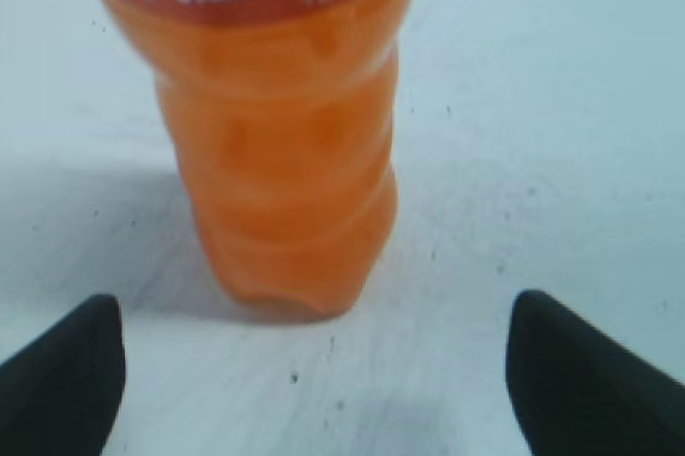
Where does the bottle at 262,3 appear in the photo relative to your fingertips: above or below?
Above.
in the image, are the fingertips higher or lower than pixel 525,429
Higher.
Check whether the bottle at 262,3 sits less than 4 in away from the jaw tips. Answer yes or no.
Yes.
